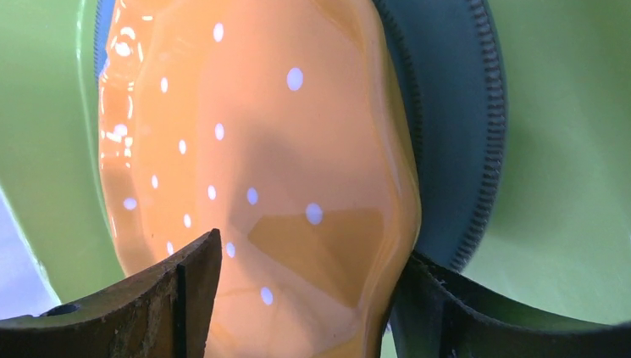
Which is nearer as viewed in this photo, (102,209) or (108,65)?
(108,65)

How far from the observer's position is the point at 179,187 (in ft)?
0.59

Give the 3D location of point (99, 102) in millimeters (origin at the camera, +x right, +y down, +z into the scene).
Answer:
(-116, -41, 194)

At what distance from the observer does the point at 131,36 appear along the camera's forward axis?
177 millimetres

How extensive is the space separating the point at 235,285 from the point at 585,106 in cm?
14.4

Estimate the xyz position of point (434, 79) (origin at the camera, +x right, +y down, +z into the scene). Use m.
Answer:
(0.039, -0.033, 0.123)

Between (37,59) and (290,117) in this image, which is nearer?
(290,117)

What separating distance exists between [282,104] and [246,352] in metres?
0.11

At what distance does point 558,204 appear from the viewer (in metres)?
0.12

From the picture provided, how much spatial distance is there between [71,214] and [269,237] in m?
0.14

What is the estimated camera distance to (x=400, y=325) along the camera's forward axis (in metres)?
0.12

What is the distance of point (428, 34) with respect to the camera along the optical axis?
0.393ft

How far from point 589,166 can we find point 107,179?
0.731 ft

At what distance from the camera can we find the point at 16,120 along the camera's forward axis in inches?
7.90

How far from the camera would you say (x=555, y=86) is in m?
0.12

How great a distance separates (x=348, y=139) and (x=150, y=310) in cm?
7.5

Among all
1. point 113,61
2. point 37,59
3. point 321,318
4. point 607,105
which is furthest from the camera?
point 37,59

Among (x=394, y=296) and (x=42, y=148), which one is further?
(x=42, y=148)

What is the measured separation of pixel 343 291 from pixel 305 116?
0.202 feet

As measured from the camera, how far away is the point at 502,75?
11.2 centimetres

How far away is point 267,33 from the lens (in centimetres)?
13.2

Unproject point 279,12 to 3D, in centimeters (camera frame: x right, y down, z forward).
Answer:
(-1.2, -5.8, 12.8)

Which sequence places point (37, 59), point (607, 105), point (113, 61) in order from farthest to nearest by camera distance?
point (37, 59)
point (113, 61)
point (607, 105)
